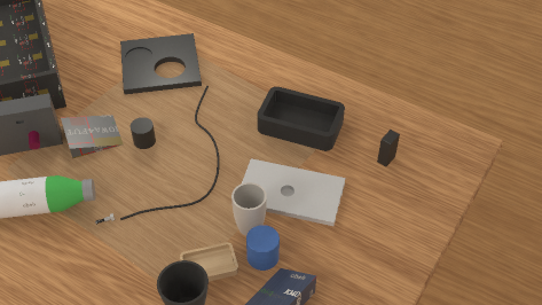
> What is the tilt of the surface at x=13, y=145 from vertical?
0°
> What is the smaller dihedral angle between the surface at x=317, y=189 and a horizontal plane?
0°
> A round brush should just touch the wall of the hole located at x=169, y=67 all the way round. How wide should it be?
5 cm
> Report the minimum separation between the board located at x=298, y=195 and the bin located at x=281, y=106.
5 cm
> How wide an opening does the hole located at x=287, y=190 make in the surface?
2 cm
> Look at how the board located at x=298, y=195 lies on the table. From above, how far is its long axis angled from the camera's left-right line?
15°
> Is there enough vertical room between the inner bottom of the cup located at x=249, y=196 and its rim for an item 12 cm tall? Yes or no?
No
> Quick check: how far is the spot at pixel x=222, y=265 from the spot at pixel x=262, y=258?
6 cm
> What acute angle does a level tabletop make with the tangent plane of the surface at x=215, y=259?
0°
